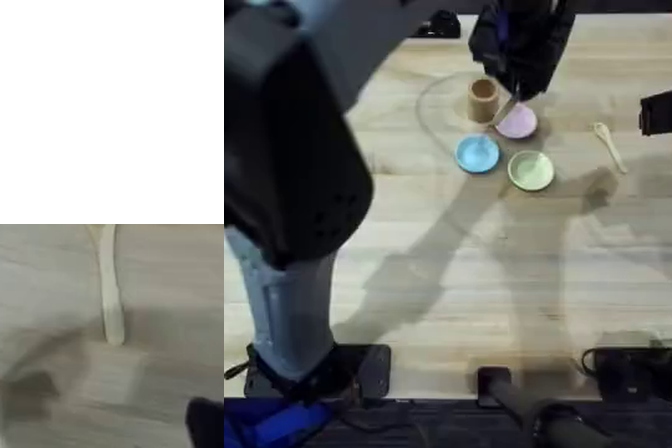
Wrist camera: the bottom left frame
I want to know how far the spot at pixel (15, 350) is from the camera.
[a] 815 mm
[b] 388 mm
b
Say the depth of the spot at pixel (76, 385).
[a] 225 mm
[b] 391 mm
b
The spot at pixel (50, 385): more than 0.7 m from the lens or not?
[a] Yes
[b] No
b
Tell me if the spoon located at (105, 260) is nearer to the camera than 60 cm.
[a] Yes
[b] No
a
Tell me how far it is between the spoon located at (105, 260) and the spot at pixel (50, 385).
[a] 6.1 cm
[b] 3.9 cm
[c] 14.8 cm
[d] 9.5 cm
d
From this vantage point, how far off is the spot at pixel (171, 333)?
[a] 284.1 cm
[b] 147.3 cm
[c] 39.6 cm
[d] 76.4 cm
c
